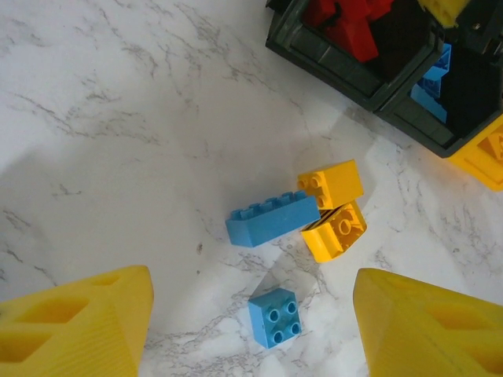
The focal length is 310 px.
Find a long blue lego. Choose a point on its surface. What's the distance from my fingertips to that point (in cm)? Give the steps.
Where the fingertips would meet: at (253, 283), depth ≈ 9.5 cm
Long blue lego: at (254, 225), depth ≈ 20.5 cm
Ahead = object depth - fingertip depth = 20.5 - 9.5 = 11.0 cm
Right of the fingertips ≈ 0.2 cm
Down from the fingertips ≈ -0.4 cm
Total distance = sqrt(ahead^2 + right^2 + down^2) = sqrt(11.0^2 + 0.2^2 + (-0.4)^2) = 11.0 cm
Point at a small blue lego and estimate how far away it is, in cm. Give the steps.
Position in the image: (273, 310)
Edge pixels: (270, 292), (279, 342)
Span in the image = sqrt((279 - 270)^2 + (342 - 292)^2) = 51 px
True span ≈ 3.5 cm
Distance = focal length * true span / span in the image = 310 * 3.5 / 51 = 21.3 cm
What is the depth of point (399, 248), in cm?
32.6
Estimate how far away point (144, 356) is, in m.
0.19
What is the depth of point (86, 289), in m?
0.07
